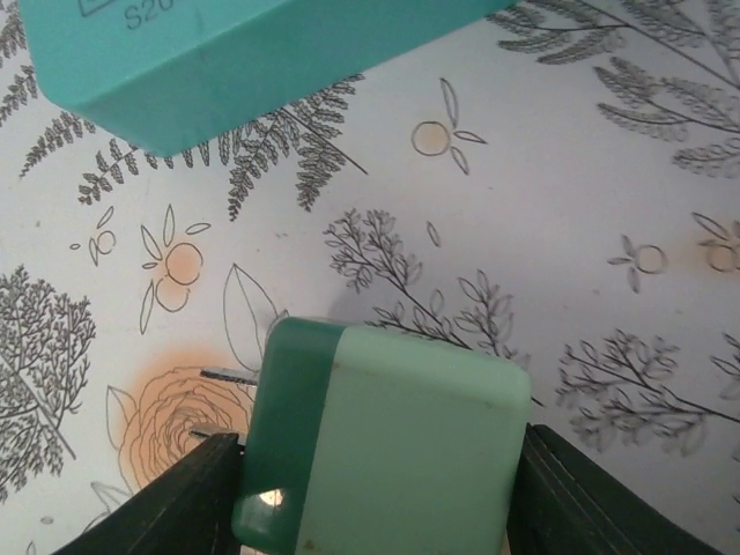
Input: How far does the point at (550, 68) lie from the point of view of this shot? Use cm. Leave out the unit.
Output: 10.6
Input: How far does the point at (513, 504) lie from the point of view of this shot? Use cm. Leave out the unit.
Output: 8.6
Input: How far does the point at (436, 98) lie from the point of view of this shot? Use cm. Leave out the unit.
Output: 11.1
